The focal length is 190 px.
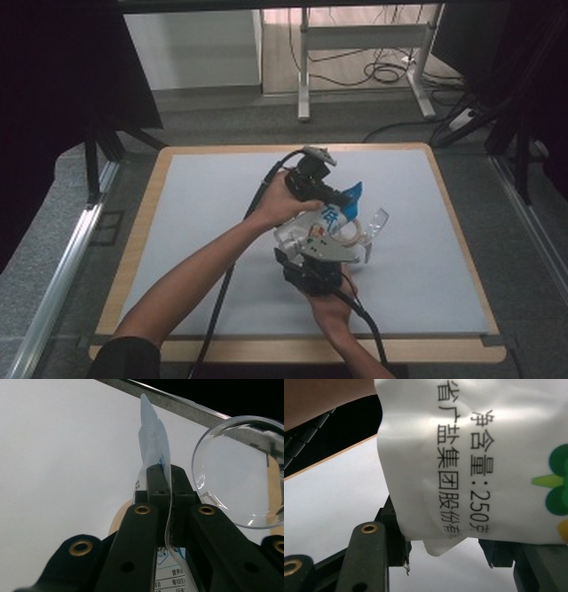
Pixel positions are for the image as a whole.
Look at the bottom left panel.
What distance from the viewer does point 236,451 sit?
14.27 inches

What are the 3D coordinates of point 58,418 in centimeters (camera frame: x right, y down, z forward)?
(-13.2, -10.7, 31.1)

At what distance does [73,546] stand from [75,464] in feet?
0.758

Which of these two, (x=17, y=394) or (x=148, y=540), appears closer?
(x=148, y=540)

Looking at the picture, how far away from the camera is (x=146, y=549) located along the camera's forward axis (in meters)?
0.058

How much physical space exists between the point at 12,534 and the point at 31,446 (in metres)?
0.125

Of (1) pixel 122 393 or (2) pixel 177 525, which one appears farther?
(1) pixel 122 393

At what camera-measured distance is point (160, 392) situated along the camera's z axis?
1.323 metres

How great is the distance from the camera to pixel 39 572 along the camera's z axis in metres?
0.206

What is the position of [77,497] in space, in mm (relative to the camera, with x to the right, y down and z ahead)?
(-83, 16, 254)

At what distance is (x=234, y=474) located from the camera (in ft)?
1.091

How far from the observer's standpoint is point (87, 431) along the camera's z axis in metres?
0.311

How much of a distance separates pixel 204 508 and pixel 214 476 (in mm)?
259

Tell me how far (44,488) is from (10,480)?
0.043 metres

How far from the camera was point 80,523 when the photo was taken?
23.9 centimetres

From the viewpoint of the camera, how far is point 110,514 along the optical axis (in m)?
0.251

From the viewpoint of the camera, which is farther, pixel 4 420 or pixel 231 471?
pixel 231 471
